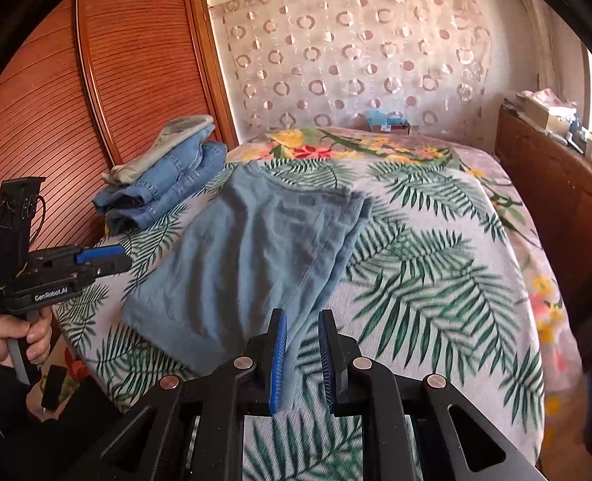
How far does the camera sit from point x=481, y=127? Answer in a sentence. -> Measured from the camera, point x=481, y=127 is 139.8 centimeters away.
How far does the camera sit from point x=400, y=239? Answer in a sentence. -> Measured from the camera, point x=400, y=239 is 24.8 centimeters away.
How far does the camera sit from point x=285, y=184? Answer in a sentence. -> Measured from the camera, point x=285, y=184 is 36.0 centimeters away.
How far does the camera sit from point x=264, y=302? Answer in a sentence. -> Measured from the camera, point x=264, y=302 is 19.4 centimeters away.
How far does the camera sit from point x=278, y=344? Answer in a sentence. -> Measured from the camera, point x=278, y=344 is 8.9 centimeters away.
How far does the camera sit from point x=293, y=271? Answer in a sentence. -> Measured from the camera, point x=293, y=271 is 22.7 centimeters away.
